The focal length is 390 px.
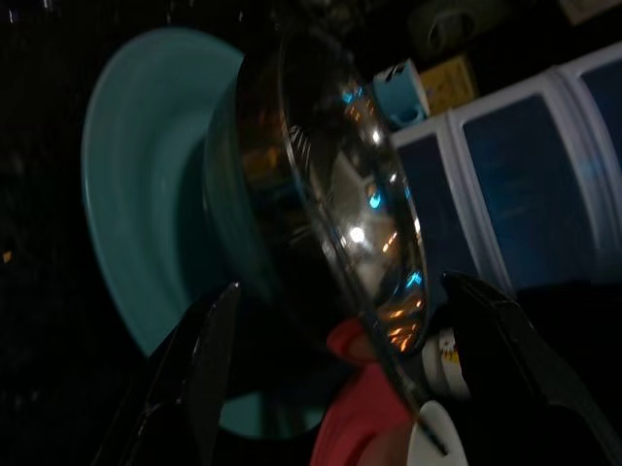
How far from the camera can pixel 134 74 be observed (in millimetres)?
167

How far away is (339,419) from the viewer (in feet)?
0.75

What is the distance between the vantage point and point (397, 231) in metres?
0.26

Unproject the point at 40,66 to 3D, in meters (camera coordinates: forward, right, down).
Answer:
(0.144, -0.098, -0.057)

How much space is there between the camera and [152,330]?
13.6 cm

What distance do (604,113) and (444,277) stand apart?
1.216ft

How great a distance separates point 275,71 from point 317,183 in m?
0.10

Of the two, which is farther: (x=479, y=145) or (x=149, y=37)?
(x=479, y=145)

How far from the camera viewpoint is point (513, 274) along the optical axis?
0.46m

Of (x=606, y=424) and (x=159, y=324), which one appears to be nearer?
(x=606, y=424)

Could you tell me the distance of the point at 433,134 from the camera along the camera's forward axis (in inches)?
16.52

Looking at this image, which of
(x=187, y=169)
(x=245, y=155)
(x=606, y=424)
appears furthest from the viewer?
(x=187, y=169)

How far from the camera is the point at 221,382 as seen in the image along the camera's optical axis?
90 mm

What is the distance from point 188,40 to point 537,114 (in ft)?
1.09

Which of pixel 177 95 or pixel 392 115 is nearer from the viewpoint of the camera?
pixel 177 95

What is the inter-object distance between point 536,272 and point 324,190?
331 mm

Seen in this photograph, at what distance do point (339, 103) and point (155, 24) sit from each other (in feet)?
0.36

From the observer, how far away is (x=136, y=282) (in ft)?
0.45

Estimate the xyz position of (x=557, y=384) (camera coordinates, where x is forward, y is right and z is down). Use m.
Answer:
(0.067, 0.042, 0.028)

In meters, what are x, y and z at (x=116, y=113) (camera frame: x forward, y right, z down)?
(0.153, -0.075, -0.043)

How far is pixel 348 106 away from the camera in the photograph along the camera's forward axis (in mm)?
248

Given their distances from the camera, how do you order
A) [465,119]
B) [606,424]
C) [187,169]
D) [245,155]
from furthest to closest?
1. [465,119]
2. [187,169]
3. [245,155]
4. [606,424]

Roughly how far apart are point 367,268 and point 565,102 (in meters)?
0.27
